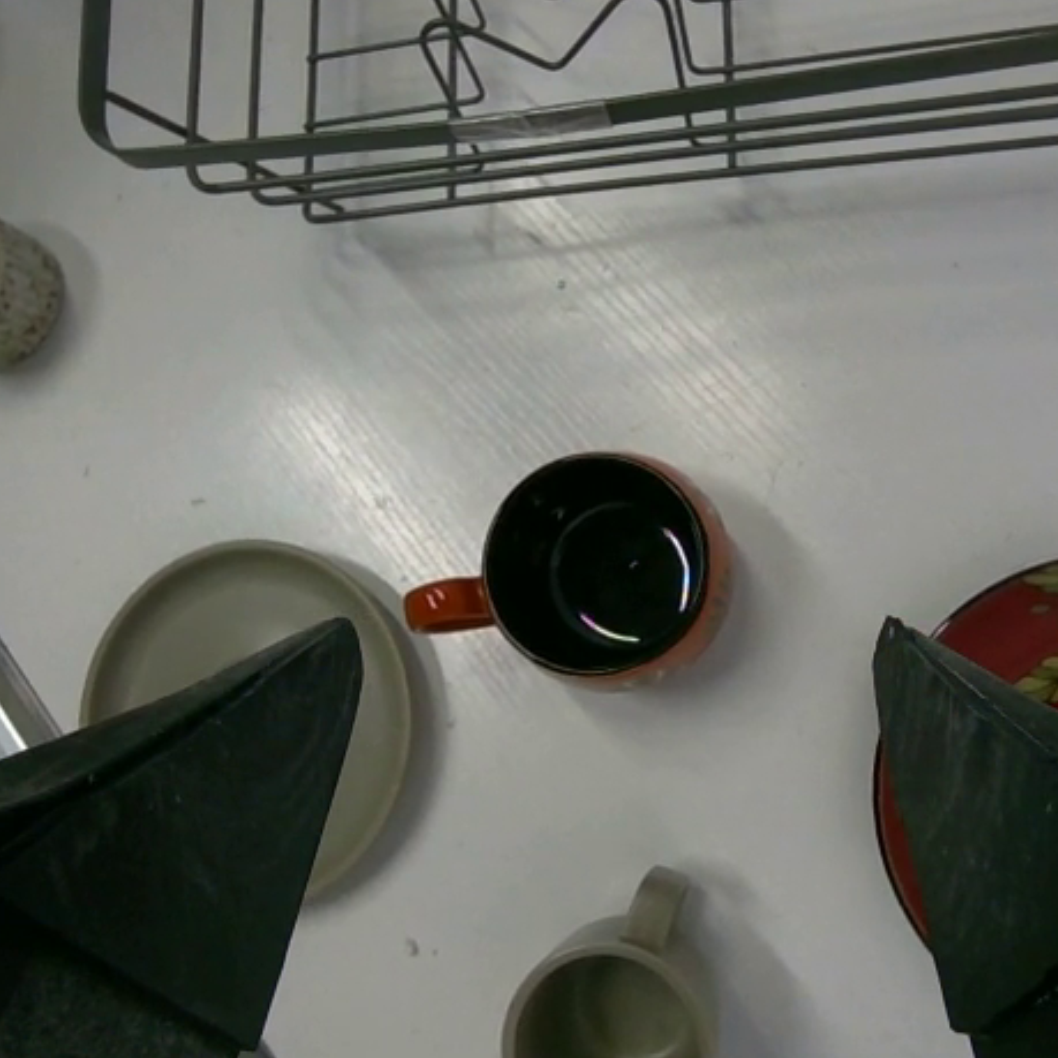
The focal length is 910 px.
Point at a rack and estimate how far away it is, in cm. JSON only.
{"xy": [333, 100], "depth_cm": 39.3}
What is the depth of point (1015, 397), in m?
0.326
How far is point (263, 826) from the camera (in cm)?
11.3
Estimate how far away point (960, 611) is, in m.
0.304
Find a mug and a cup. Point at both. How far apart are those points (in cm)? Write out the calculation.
Mug: pixel (609, 558), depth ≈ 33.4 cm
Cup: pixel (614, 1010), depth ≈ 32.3 cm
Gap across the image ≈ 16.2 cm
Depth gap = 33.4 - 32.3 = 1.1 cm
Distance = √(gap across the image² + depth gap²) = √(16.2² + 1.1²) = 16.2 cm
